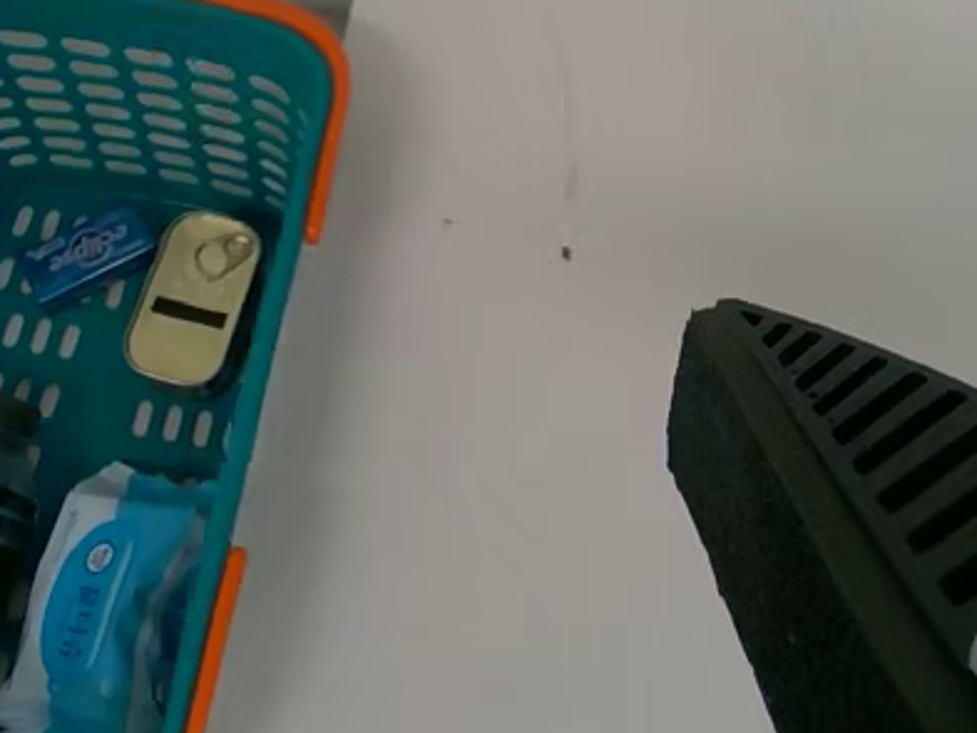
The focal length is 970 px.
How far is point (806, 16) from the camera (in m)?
0.53
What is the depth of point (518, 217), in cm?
47.2
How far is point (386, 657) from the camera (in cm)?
39.1
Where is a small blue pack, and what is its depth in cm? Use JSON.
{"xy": [93, 254], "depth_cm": 58.1}
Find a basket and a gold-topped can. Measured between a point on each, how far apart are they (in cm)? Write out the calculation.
Basket: pixel (247, 393), depth ≈ 36.8 cm
Gold-topped can: pixel (197, 301), depth ≈ 54.5 cm
Difference across the image ≈ 5.9 cm
Depth difference = 54.5 − 36.8 = 17.7 cm
Straight-line distance = √(difference across the image² + depth difference²) = √(5.9² + 17.7²) = 18.7 cm
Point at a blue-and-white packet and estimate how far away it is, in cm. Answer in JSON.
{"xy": [108, 619], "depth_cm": 45.8}
